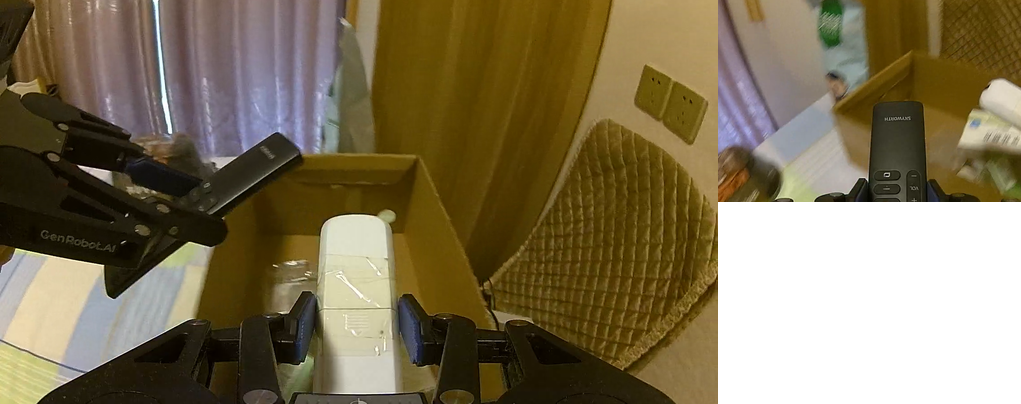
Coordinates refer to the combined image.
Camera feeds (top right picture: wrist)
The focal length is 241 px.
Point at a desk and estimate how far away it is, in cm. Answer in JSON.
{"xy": [817, 159], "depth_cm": 44.3}
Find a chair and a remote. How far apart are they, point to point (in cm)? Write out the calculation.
Chair: pixel (997, 27), depth: about 69.1 cm
Remote: pixel (897, 175), depth: about 15.3 cm
Offset in the image plane: about 48.2 cm
Depth offset = 69.1 - 15.3 = 53.8 cm
Distance = sqrt(offset in the image plane^2 + depth offset^2) = sqrt(48.2^2 + 53.8^2) = 72.2 cm
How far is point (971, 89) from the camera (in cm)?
42.0
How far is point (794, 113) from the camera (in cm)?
102.7
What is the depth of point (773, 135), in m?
0.506
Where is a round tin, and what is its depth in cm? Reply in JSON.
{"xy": [733, 182], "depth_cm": 31.0}
